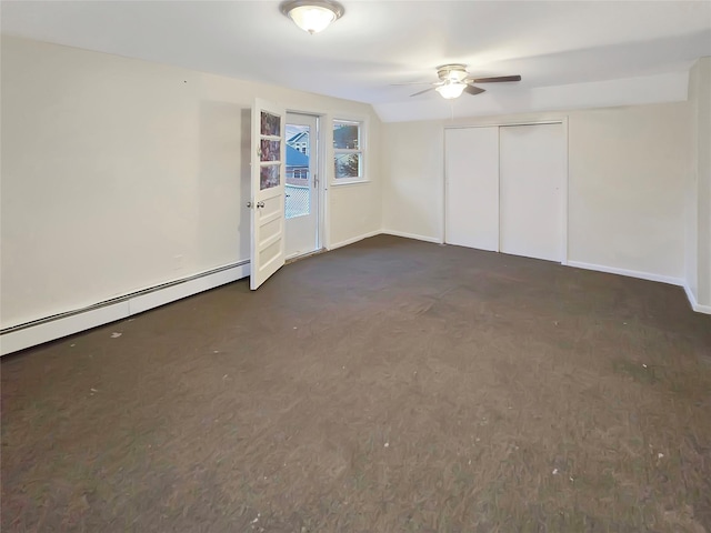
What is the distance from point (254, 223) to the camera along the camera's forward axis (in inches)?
175

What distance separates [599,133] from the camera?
5.10 metres

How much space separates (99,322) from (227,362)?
135cm

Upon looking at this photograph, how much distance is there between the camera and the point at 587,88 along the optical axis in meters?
4.86

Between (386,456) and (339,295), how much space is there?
2.44m

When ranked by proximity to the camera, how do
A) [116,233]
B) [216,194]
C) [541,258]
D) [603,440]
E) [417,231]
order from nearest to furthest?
[603,440]
[116,233]
[216,194]
[541,258]
[417,231]

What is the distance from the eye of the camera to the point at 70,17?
8.59 ft

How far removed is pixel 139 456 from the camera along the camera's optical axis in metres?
2.04

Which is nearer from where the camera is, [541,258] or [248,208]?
[248,208]

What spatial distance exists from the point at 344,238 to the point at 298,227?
3.13 ft

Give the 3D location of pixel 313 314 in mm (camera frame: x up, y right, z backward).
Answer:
(-416, -359, -3873)

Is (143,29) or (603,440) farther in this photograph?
(143,29)

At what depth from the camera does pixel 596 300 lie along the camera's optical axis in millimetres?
4211

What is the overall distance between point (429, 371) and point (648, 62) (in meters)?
3.28

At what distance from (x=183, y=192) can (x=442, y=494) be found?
11.5ft

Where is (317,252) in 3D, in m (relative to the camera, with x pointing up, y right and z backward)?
(0.19, -0.53, -6.25)

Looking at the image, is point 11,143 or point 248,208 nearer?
point 11,143

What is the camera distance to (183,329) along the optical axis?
11.7 feet

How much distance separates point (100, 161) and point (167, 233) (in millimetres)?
845

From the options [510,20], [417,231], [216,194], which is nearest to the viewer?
[510,20]

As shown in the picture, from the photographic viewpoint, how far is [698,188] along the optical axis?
3.89 m

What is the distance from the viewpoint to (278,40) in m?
3.15

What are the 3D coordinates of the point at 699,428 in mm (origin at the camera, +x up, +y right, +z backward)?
(-799, 1700, -2225)
